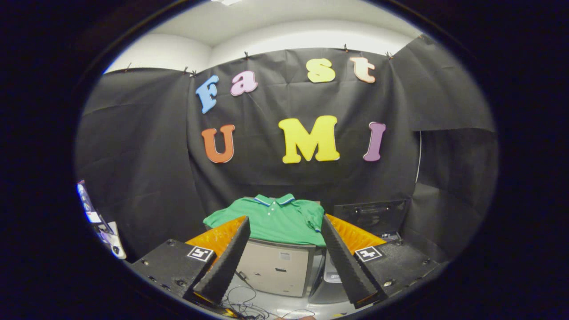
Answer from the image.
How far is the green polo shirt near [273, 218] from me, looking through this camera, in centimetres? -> Approx. 45.3 cm.
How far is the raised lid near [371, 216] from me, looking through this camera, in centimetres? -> Approx. 50.7 cm.
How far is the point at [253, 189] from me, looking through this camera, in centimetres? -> Approx. 102.7 cm.
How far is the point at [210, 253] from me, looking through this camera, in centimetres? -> Approx. 6.0 cm.
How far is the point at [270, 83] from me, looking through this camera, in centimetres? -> Approx. 83.0 cm.
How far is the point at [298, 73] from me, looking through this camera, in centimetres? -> Approx. 78.6 cm.
